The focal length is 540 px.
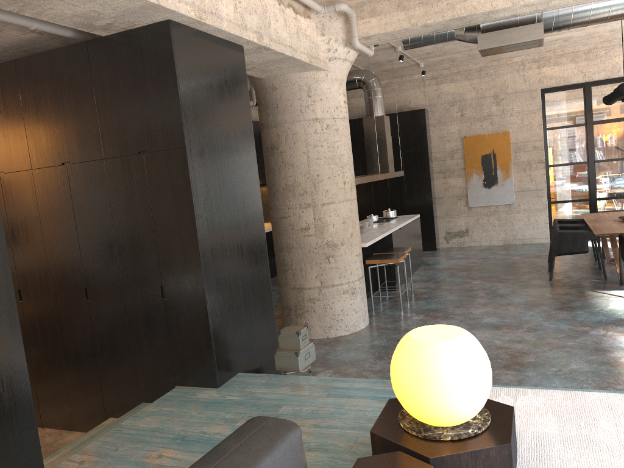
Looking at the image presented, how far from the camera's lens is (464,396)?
7.56 feet

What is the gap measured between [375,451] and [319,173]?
13.1ft

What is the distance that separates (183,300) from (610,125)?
9.92 metres

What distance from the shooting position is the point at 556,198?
11.2 metres

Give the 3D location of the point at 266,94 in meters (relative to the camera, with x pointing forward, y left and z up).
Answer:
(6.15, 0.52, 1.59)

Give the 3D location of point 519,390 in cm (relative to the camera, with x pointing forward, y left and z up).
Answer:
(329, -126, -95)

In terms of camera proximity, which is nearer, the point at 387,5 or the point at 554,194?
the point at 387,5

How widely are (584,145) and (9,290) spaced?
11050 millimetres

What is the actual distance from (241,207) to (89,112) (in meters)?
1.32

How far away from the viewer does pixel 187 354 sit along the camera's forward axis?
12.9 ft

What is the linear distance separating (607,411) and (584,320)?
130 inches

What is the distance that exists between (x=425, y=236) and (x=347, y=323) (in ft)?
19.0

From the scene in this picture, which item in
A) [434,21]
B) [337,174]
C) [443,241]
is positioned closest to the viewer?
[434,21]

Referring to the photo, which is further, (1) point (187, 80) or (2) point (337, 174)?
(2) point (337, 174)

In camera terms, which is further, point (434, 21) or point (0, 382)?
point (434, 21)

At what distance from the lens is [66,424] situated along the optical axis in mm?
4510

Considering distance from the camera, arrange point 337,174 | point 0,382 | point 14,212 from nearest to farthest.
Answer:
point 0,382, point 14,212, point 337,174

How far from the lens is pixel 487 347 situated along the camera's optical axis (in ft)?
17.8

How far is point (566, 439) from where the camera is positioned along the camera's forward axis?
2679mm

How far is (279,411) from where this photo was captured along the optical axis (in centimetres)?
339

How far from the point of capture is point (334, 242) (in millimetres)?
6201

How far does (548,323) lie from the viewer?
5931 millimetres

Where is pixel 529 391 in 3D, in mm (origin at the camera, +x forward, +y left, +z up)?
(3259, -1310, -950)
